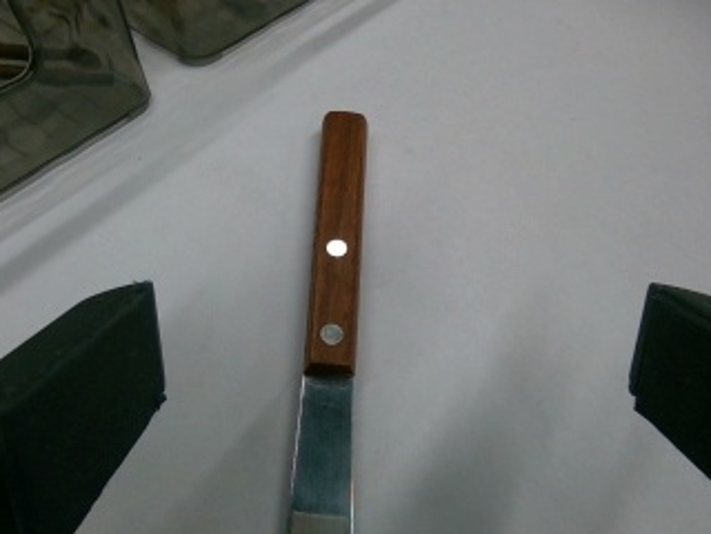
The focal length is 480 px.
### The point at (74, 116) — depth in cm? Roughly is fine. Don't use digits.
sixteen centimetres

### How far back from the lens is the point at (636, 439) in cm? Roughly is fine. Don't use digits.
thirteen centimetres

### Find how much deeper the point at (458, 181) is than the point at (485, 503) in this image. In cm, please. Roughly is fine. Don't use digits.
six centimetres

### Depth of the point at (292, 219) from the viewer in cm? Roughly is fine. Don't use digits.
sixteen centimetres

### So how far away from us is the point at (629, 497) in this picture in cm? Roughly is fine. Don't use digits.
twelve centimetres

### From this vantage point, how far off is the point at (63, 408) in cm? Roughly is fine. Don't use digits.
six centimetres

